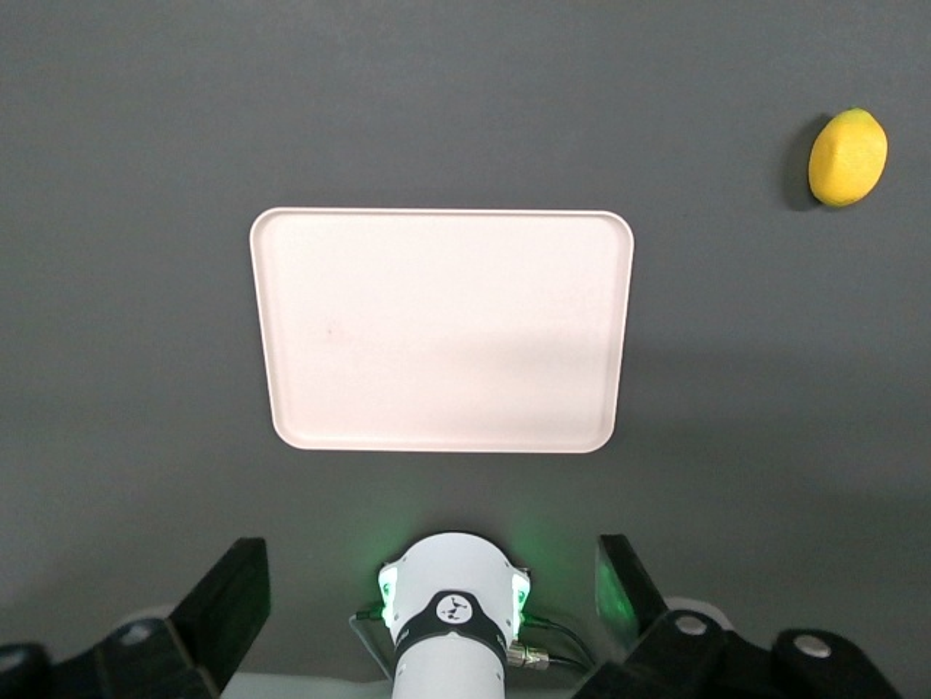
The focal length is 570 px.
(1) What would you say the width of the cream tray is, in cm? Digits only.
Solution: 26.1
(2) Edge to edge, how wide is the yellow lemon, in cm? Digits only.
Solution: 6.3
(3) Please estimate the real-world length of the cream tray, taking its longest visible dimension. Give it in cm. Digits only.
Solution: 37.5
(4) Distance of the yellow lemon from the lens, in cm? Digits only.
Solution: 48.2
